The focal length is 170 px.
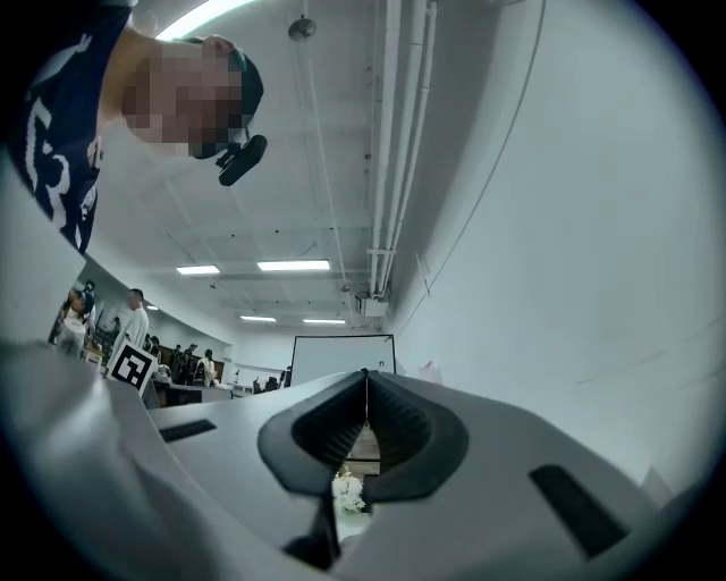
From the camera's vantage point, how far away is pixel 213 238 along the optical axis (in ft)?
9.665

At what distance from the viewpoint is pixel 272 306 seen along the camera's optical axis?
16.639 ft

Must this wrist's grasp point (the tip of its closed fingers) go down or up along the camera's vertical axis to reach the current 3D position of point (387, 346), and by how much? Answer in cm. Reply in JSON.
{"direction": "down", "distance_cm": 59.0}

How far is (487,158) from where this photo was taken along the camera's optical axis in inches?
30.76

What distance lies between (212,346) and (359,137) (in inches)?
279.53

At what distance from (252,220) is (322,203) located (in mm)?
1421

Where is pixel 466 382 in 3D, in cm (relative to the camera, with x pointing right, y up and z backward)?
(71.3, -68.1, -104.4)

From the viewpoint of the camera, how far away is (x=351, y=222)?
114.05 inches

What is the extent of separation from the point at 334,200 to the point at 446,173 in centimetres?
177.8

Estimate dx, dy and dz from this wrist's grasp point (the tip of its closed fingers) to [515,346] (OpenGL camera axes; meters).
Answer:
(0.729, -0.233, -0.556)

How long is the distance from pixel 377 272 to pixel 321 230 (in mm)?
1288

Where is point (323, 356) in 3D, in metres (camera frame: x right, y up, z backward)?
(-0.487, -0.775, -1.831)

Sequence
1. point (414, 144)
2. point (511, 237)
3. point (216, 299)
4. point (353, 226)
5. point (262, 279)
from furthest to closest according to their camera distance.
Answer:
point (216, 299), point (262, 279), point (353, 226), point (414, 144), point (511, 237)

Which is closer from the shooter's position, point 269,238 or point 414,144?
point 414,144

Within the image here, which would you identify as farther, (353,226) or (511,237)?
(353,226)

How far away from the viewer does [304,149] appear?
1.871 meters

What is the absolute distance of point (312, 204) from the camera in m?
2.581

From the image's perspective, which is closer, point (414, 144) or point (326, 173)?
point (414, 144)

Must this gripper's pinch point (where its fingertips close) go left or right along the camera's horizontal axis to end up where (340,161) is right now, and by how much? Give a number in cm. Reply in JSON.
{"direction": "left", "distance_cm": 35.8}

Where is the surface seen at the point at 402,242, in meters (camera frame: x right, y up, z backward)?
(0.662, 0.867, -3.167)

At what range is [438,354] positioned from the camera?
1.563 metres

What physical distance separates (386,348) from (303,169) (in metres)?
2.633

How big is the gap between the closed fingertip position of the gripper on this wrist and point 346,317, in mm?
5298

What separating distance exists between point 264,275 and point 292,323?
2278 millimetres

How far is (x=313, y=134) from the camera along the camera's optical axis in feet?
5.669

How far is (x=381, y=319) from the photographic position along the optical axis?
5.295 metres

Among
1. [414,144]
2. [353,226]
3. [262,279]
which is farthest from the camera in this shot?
[262,279]
